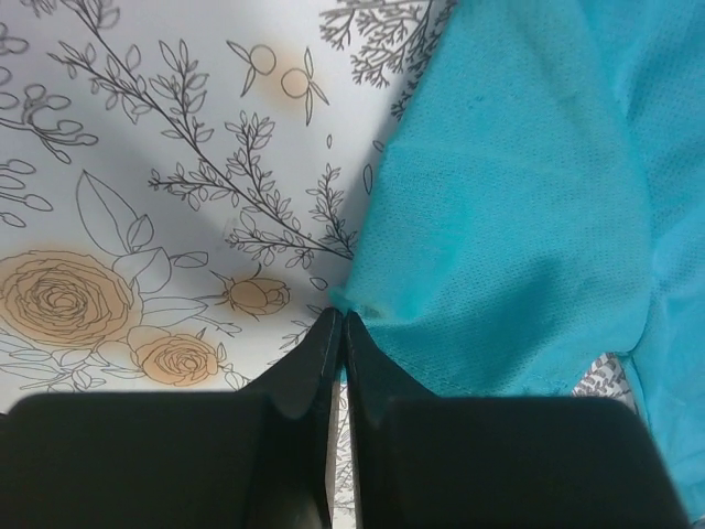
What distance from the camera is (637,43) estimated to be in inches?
4.29

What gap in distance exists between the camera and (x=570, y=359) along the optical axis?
0.167 m

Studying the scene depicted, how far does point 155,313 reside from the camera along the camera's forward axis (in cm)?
13.6

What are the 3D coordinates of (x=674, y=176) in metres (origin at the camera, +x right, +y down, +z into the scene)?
(0.100, -0.028, 0.129)

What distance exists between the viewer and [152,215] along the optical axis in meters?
0.116

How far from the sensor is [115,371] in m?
0.148

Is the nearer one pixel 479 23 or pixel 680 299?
pixel 479 23

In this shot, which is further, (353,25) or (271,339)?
(271,339)

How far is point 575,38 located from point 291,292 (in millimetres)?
104

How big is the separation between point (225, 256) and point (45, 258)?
4.8 centimetres

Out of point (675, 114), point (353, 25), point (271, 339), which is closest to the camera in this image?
point (353, 25)

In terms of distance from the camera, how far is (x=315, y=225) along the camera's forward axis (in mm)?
128

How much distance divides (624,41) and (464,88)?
0.043m

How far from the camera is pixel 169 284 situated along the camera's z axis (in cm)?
13.1

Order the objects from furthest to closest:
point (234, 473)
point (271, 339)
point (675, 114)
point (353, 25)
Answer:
1. point (271, 339)
2. point (675, 114)
3. point (353, 25)
4. point (234, 473)

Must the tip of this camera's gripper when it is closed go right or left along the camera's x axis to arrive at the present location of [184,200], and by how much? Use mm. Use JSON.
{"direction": "left", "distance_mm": 41}

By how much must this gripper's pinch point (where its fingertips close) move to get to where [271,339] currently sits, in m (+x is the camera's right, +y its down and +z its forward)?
(-0.024, 0.007, 0.004)

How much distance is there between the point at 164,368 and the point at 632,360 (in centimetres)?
19.1

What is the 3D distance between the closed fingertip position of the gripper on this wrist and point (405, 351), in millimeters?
27

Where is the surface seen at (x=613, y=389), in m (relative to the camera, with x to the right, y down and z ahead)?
(0.144, 0.065, 0.228)

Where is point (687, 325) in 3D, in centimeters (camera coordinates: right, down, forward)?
(14.7, 2.4, 18.2)

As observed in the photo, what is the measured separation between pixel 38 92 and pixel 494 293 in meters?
0.138

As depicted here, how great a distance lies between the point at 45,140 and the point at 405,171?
8.9cm

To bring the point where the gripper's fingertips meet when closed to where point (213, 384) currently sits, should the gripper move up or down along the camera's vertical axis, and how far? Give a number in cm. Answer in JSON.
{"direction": "down", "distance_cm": 2.5}

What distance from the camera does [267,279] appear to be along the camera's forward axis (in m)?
0.137

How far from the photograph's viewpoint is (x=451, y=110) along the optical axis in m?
0.110
